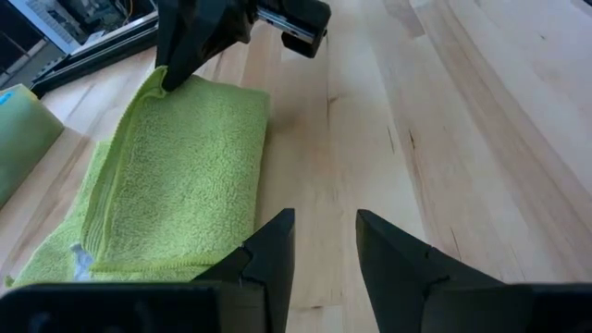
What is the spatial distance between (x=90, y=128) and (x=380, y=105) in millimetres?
353

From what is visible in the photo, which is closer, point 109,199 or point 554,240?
point 554,240

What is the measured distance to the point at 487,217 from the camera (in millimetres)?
134

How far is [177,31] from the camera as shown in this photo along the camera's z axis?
0.192m

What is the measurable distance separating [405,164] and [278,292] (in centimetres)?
11.9

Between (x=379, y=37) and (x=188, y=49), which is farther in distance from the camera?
(x=379, y=37)

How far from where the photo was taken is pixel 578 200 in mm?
125

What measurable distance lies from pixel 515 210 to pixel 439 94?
8.6cm

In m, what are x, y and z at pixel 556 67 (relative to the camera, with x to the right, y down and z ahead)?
(0.146, -0.058, 0.168)

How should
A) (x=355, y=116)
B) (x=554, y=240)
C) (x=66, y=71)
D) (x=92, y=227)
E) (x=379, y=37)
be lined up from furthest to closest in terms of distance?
(x=66, y=71), (x=379, y=37), (x=355, y=116), (x=92, y=227), (x=554, y=240)

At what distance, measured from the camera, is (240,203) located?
17.6 centimetres

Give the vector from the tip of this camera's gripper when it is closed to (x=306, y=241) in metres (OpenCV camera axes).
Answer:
(-0.006, 0.020, 0.052)

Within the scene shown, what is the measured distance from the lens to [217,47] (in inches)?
8.33

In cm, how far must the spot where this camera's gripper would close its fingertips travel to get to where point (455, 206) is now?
7.3

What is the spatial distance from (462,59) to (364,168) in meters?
0.105

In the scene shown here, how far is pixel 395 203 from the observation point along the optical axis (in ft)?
0.508

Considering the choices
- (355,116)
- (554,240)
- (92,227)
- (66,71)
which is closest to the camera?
(554,240)

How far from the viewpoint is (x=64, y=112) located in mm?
432

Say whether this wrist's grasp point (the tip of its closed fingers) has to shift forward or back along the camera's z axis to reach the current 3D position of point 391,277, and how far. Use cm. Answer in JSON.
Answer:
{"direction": "back", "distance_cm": 3.5}

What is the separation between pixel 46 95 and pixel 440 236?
64.3cm

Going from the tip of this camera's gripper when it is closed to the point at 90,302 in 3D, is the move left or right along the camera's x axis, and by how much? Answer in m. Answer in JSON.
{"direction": "left", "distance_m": 0.035}

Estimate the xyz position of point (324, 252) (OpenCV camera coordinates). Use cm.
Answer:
(1.3, 4.2, 15.4)

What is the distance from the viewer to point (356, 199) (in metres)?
0.166

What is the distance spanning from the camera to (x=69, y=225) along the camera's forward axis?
23.7 cm

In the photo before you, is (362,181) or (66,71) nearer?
(362,181)

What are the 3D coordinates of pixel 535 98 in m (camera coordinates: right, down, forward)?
(0.128, -0.039, 0.161)

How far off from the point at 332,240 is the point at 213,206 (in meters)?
0.071
